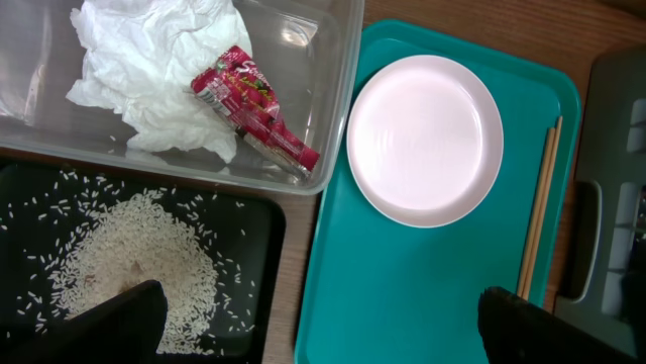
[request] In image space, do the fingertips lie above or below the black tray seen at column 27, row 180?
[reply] below
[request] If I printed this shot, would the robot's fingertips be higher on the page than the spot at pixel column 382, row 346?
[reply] yes
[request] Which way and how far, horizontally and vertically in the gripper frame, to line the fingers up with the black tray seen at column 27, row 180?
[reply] 27.0 centimeters to the left, 5.6 centimeters down
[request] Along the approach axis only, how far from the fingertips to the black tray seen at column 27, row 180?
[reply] 19.6 centimeters
